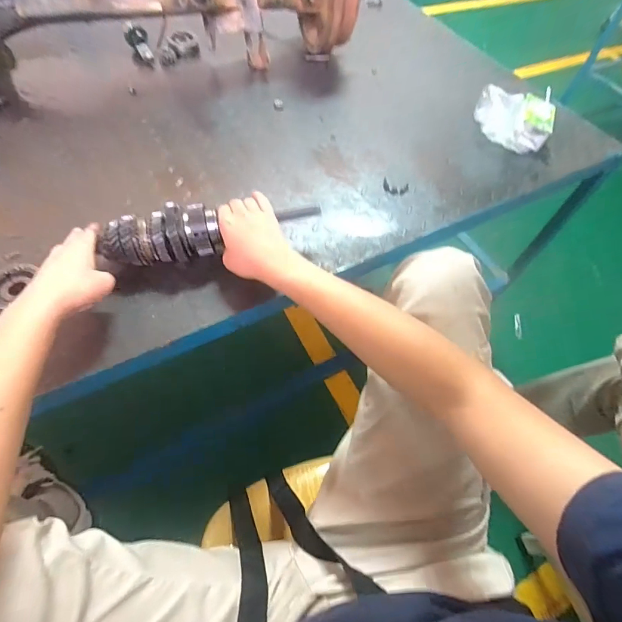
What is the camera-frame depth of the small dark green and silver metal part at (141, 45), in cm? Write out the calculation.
Edges: (132, 23), (145, 66)
Physical size across the line of sight ~ 9.6 cm
Apparent size = sqrt((145 - 132)**2 + (66 - 23)**2) = 45 px
Focal length ~ 370 px
Depth = focal length * physical size / apparent size = 370 * 9.6 / 45 = 78.9 cm
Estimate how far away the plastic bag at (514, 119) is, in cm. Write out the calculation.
Edges: (473, 112), (553, 129)
Physical size across the line of sight ~ 15.2 cm
Apparent size = sqrt((553 - 473)**2 + (129 - 112)**2) = 82 px
Depth = focal length * physical size / apparent size = 370 * 15.2 / 82 = 68.6 cm
